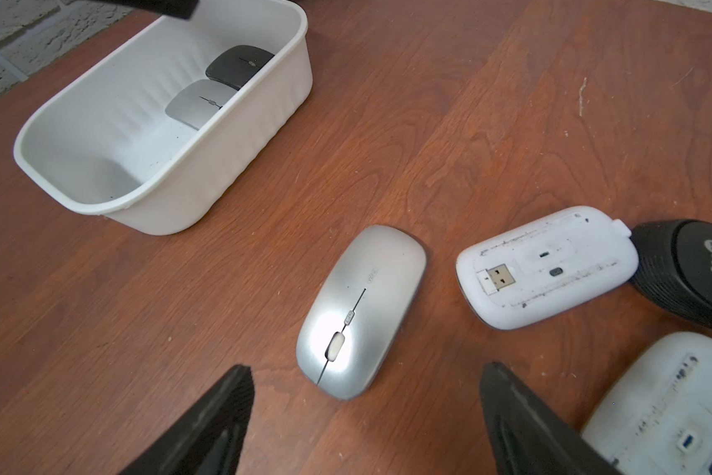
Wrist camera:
How far from the tips of my gripper is the storage box at <116, 159>? A rough figure will do.
=> About 0.33 meters
Are my finger tips less than 0.053 meters off from the mouse at <361, 305>? Answer yes or no.
=> No
